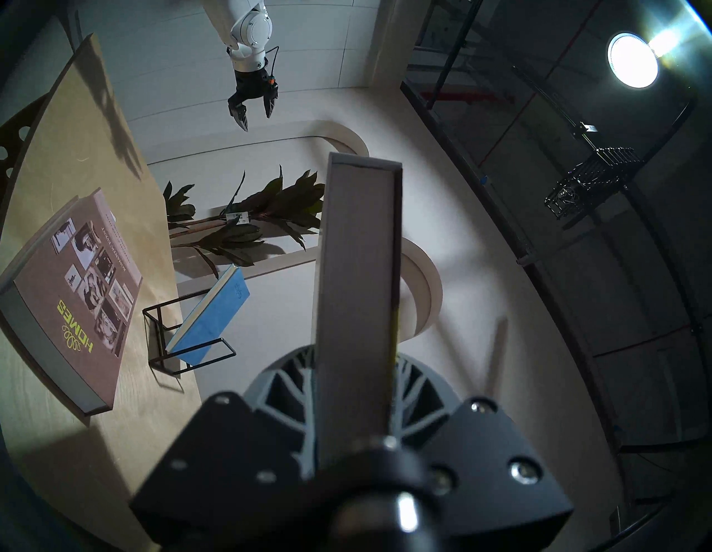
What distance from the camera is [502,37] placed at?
8.168 ft

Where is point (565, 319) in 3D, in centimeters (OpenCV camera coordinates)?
(171.3, 33.9, 198.0)

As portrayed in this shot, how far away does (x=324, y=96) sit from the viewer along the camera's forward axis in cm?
253.9

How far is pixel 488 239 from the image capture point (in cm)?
219.9

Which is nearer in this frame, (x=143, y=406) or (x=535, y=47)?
(x=143, y=406)

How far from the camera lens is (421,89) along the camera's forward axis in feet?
11.630

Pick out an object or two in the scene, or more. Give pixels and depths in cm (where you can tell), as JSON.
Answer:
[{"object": "thin blue book", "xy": [209, 320], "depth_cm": 53.6}, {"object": "brown EVERO book", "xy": [358, 288]}]

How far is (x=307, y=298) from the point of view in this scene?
187.0 cm

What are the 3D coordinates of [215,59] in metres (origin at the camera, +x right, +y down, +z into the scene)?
(-1.112, -1.775, 1.880)

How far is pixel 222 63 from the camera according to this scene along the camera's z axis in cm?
193.9

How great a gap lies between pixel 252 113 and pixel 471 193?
2091mm

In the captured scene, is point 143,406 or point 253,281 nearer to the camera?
point 143,406

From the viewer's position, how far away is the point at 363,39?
2205mm

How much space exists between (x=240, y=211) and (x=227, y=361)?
90.1 centimetres

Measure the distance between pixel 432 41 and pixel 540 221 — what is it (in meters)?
3.575

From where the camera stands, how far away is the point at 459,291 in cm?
192.5

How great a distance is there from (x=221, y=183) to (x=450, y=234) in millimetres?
1888

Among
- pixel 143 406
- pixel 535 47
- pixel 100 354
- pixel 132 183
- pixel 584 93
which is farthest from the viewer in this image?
pixel 535 47
